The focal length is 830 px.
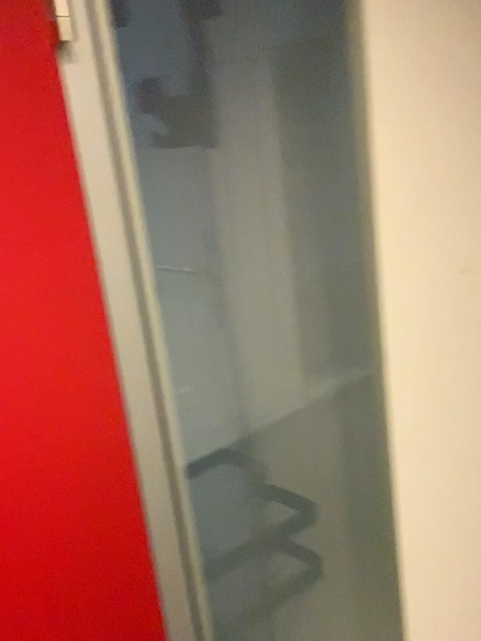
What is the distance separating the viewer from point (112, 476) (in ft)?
3.47

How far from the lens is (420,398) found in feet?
5.13

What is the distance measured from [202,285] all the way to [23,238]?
0.97m

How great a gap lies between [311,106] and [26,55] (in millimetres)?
555

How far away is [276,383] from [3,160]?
0.91m

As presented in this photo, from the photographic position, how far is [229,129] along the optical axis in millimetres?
1590

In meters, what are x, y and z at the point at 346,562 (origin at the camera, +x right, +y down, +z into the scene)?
(0.20, 0.46, 1.57)

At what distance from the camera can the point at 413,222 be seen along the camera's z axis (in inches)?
57.9

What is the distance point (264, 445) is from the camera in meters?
1.55

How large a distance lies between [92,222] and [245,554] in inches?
23.8

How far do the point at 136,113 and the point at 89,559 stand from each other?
1014mm

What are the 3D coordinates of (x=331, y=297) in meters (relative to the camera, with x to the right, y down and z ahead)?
(0.16, -0.04, 1.47)

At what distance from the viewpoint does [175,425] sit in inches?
73.8

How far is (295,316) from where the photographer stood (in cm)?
162

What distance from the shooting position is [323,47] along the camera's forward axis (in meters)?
1.30

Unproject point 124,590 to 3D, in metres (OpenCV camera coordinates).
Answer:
(-0.16, 0.36, 1.10)

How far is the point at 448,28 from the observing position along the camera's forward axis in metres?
1.46
